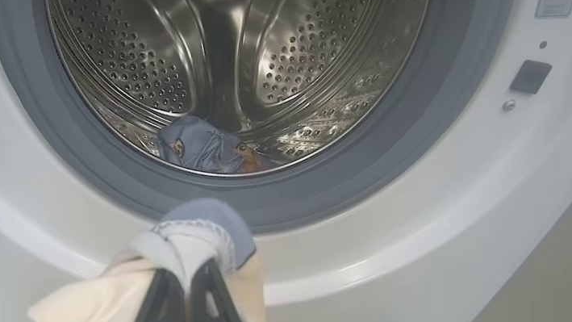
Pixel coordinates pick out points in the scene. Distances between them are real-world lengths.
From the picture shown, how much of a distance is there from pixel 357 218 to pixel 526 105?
0.150 metres

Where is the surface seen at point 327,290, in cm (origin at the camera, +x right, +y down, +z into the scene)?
(3.9, 12.5, 40.0)

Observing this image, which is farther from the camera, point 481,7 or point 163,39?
point 163,39

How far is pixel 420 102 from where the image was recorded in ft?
1.090

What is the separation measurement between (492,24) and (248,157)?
10.87 inches

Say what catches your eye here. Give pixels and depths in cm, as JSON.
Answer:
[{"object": "steel drum", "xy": [238, 34], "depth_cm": 56.3}]

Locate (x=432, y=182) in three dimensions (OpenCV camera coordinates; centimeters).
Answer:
(12.0, 1.9, 37.0)

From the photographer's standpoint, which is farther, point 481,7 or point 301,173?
point 301,173

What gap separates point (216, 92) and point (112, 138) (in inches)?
11.45

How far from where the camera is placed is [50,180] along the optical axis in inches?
11.12

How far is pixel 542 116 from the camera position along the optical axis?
1.131 ft

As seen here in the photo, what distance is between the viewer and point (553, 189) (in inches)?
15.10

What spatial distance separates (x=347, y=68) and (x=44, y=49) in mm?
435

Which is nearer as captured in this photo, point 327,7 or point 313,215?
point 313,215

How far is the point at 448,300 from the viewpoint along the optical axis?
0.446 meters

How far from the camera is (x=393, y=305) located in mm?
431

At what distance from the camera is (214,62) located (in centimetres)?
57.2

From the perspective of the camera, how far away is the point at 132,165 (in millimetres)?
324
